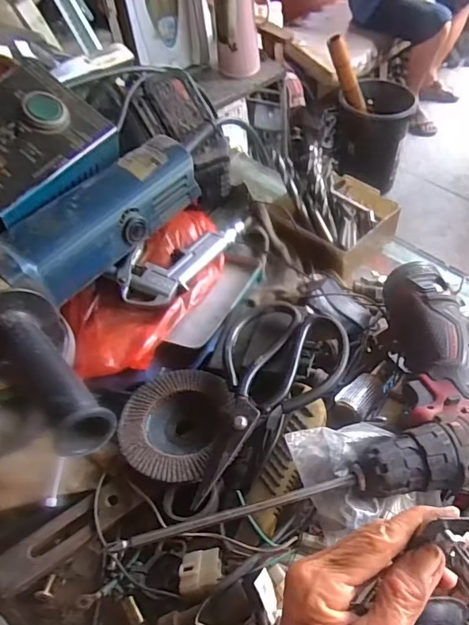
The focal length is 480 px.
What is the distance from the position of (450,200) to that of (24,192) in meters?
2.146

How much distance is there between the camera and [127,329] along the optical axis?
1.485 ft

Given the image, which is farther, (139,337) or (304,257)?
(304,257)

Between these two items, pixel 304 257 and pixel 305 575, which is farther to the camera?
pixel 304 257

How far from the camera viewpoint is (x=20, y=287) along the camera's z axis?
398 millimetres

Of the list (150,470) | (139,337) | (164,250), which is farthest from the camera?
(164,250)

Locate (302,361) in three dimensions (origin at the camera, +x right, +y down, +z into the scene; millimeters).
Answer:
(56, 43, 386)

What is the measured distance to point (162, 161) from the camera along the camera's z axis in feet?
1.552

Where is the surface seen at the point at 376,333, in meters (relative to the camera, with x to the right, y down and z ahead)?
(0.139, 0.025, 0.458)

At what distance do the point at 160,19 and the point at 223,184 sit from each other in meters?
1.559

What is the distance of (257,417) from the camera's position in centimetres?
35.0

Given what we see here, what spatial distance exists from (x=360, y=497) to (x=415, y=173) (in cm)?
231.9

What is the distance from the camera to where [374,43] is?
257.9 cm

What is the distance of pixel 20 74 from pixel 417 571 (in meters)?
0.502

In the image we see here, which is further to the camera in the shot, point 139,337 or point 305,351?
point 139,337

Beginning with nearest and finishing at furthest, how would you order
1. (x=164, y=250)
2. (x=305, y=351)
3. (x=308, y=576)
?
1. (x=308, y=576)
2. (x=305, y=351)
3. (x=164, y=250)

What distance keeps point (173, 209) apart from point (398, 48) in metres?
2.554

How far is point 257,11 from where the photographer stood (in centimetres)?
196.1

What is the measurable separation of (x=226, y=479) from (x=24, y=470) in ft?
0.499

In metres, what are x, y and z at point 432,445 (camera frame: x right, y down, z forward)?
(0.136, 0.091, 0.302)

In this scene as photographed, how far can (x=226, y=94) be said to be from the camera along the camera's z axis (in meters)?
1.994

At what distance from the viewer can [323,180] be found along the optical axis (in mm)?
567

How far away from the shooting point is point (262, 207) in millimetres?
556
